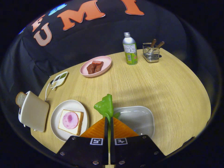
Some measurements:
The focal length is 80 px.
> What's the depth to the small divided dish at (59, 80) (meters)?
Along the camera's viewing axis, the small divided dish at (59, 80) is 0.483 m out.
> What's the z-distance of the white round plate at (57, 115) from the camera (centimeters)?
The estimated depth of the white round plate at (57, 115) from the camera is 25.5 cm.
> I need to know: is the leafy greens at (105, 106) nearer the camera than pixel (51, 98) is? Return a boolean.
true
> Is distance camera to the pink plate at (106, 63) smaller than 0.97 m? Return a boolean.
true
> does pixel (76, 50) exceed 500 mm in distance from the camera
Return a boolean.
true
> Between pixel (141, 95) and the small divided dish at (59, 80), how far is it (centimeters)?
From the small divided dish at (59, 80) to pixel (141, 95) it is 55.5 cm.
